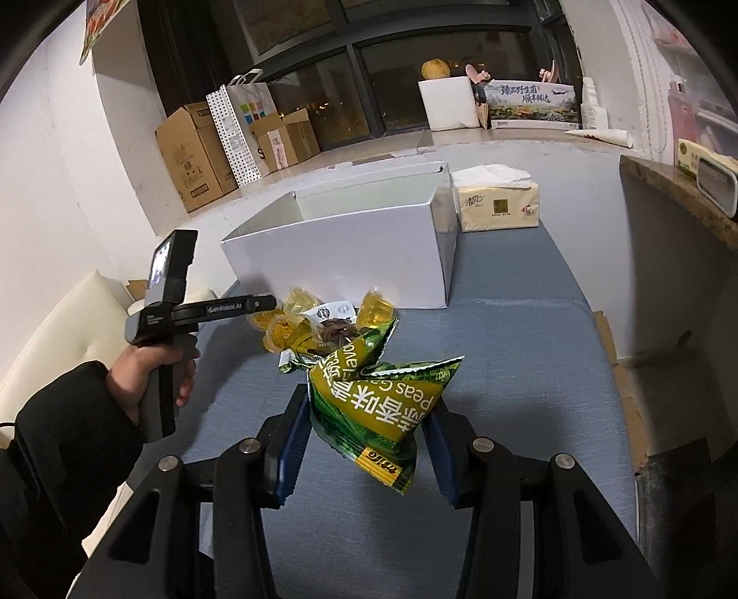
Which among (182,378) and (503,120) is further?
(503,120)

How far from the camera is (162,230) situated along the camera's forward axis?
0.817 meters

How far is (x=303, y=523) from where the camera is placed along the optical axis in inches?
6.54

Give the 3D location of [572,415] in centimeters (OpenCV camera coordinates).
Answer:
(16.3, 7.6, 16.7)

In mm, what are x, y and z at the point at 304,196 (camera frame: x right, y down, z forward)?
(-109, -225, 484)

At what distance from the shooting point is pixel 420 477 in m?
0.176

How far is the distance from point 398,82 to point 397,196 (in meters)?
0.774

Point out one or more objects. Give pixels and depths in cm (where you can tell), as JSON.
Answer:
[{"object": "open white box", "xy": [350, 257], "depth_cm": 29.2}, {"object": "paper bag", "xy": [240, 129], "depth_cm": 73.8}, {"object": "blue table", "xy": [530, 368], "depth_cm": 21.3}, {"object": "cream sofa", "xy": [60, 332]}, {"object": "tissue pack", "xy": [498, 202], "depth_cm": 37.4}]

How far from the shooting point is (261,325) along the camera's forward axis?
349 mm

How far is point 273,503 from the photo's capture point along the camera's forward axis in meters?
0.066

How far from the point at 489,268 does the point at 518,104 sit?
25.82 inches

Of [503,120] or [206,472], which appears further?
[503,120]

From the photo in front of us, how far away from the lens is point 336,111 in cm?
90.7

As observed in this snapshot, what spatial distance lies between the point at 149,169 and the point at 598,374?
1.276 m

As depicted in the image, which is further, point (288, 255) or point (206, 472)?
point (288, 255)

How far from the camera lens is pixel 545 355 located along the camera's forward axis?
0.217 metres

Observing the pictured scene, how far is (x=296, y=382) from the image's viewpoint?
0.278 m

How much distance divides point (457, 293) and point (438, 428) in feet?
0.820
